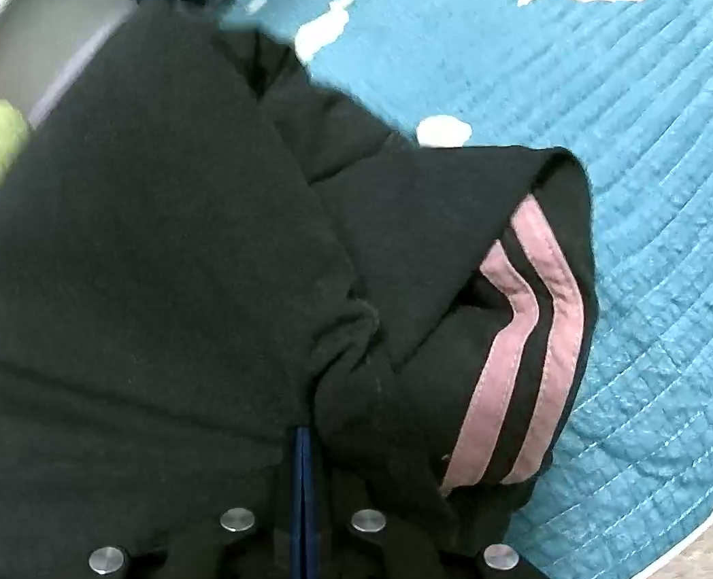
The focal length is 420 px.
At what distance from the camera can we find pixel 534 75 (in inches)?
10.82

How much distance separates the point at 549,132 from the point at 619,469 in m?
0.21

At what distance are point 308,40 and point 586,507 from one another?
52.1 cm

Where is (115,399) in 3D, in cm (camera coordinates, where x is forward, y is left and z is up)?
(13.1, 8.7, -3.9)

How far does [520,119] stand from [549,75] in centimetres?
5.4

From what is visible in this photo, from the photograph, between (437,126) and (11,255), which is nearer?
(11,255)

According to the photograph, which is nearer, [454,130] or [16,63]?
[454,130]

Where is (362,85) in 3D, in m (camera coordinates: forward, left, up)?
(0.359, -0.010, 0.190)

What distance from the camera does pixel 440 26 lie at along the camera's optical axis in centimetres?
34.6

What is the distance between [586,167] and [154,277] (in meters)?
0.25

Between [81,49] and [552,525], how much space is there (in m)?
1.24

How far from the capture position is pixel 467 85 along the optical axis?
301 millimetres

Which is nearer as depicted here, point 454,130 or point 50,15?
point 454,130

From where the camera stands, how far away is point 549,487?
17.5cm

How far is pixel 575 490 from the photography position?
0.554ft

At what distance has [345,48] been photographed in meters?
0.40

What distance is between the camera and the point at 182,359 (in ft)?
0.45

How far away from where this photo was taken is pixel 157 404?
13.1cm

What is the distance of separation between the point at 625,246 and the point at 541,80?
0.490 feet

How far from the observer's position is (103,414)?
0.425 ft

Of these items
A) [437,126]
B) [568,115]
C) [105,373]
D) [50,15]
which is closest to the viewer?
[105,373]

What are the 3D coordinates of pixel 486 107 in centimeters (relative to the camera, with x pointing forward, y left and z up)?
(28.4, -10.0, 13.7)

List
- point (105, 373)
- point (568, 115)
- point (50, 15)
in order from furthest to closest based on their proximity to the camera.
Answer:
point (50, 15) > point (568, 115) > point (105, 373)
